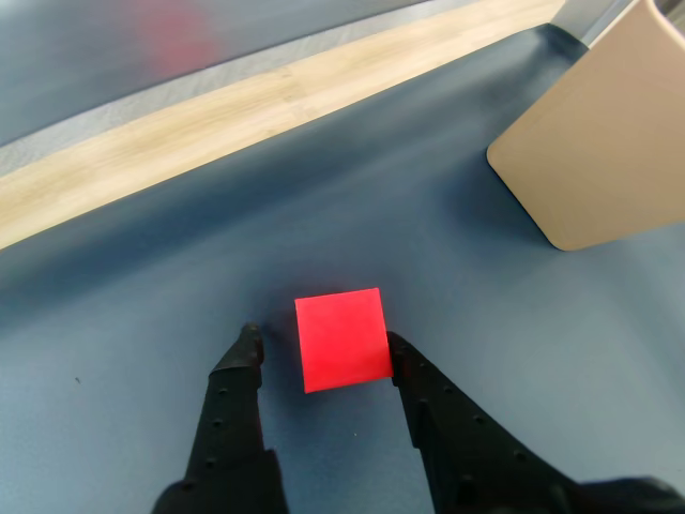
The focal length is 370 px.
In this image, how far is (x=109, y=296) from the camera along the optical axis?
155 mm

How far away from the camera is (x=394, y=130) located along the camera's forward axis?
0.21 meters

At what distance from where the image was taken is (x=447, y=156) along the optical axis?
0.22 m

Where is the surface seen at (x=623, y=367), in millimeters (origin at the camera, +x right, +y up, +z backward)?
(148, -55, -194)

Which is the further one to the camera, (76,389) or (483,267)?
(483,267)

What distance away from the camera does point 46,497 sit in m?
0.13

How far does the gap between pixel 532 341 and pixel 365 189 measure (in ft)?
0.38

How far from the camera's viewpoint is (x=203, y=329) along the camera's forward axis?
15.9 centimetres

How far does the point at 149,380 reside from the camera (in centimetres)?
14.8

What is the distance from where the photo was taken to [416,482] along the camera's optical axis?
0.509 ft

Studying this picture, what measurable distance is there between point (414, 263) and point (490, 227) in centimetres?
5.2

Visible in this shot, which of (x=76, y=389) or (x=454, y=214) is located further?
(x=454, y=214)

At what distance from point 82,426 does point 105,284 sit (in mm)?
55

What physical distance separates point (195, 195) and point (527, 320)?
0.18 metres

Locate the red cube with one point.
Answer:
(343, 337)

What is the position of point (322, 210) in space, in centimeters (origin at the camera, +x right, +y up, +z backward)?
(-0.9, 2.6, -18.9)

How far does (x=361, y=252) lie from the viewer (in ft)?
0.61
